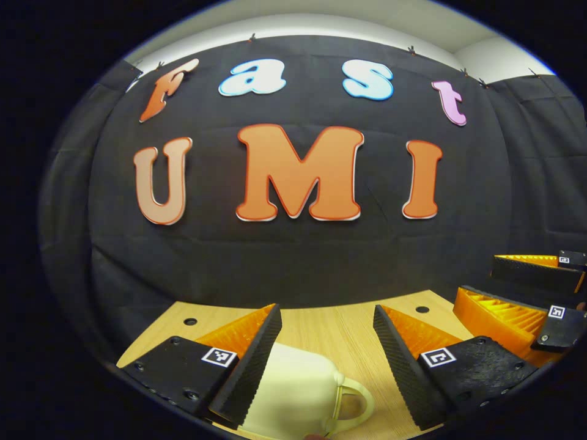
In the comparison between the wooden table at (329,333) and the surface at (348,258), the closer to the camera is the wooden table at (329,333).
The black cloth wall at (317,256) lies at roughly 62.8 cm from the camera.
Looking through the camera, the surface at (384,239) is about 60.1 cm away.
The image puts the surface at (293,184) at a depth of 56.4 cm.
The range from the camera to the surface at (271,256) is 63.0 cm.
Relative to the camera, the surface at (424,104) sits at a depth of 47.9 cm.
Going straight from the wooden table at (329,333) to the black cloth wall at (317,256) covers 29.3 cm.
Going straight from the surface at (397,99) to the surface at (348,258) covers 66.6 cm.
